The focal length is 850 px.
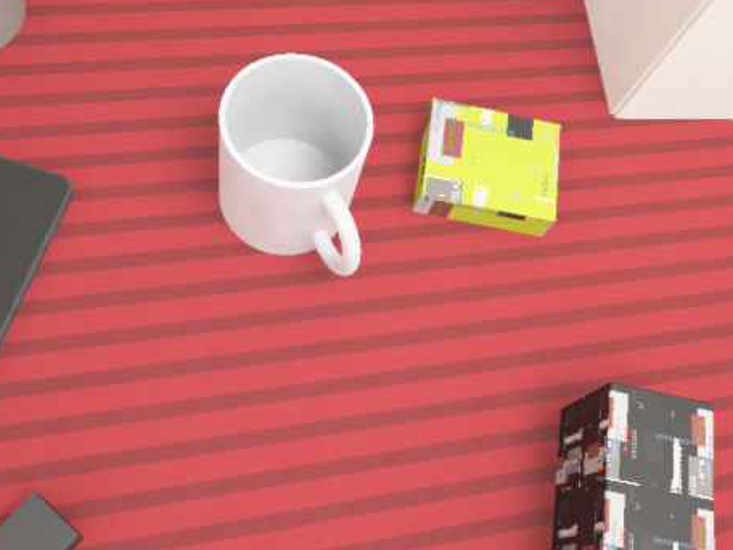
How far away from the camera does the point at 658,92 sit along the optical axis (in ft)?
1.89

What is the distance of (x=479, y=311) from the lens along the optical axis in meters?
0.54

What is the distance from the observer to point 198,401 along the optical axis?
0.49 meters

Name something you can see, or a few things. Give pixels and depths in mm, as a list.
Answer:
- box (634, 528): 431 mm

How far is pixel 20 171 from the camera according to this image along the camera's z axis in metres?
0.51

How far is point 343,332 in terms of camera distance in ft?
1.70

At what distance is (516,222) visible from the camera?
54.7 centimetres
